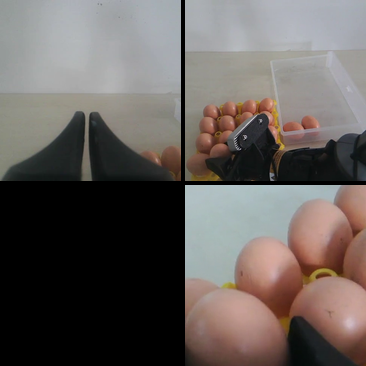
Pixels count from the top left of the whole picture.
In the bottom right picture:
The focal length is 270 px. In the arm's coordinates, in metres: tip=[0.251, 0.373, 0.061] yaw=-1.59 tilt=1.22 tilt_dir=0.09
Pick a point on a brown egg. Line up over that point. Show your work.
Brown egg: at (235, 349)
Going straight down, the gripper lands at: (238, 335)
Gap right in the image ≈ 0.005 m
Gap up in the image ≈ -0.021 m
Image right, in the arm's axes = (cos(yaw), sin(yaw)) = (cos(-1.59), sin(-1.59)) = (-0.019, -1.000)
Image up, in the arm's axes = (-sin(yaw), cos(yaw)) = (1.000, -0.019)
Move = gap right × image right + gap up × image up = 0.005 × (-0.019, -1.000) + (-0.021) × (1.000, -0.019) = (-0.021, -0.005) m
Goal = tip + move = (0.251, 0.373) + (-0.021, -0.005) = (0.230, 0.368) m
Length of the move = √((-0.021)² + (-0.005)²) = 0.022 m
Lined up already (within 0.02 m)? 0.022 ≥ 0.02, so no
